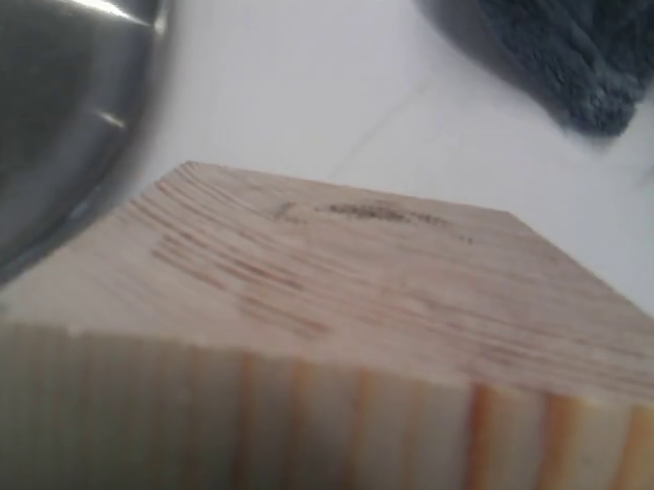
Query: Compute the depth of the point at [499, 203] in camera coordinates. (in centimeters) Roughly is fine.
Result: I'd say 19 cm.
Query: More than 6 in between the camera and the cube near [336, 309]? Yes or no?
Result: no
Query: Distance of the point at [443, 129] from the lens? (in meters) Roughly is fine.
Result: Roughly 0.19 m from the viewpoint.
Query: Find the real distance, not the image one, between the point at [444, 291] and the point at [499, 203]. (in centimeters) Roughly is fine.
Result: I get 14 cm.
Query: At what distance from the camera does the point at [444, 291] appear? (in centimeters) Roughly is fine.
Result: I'd say 7 cm.
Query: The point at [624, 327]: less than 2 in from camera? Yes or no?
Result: no
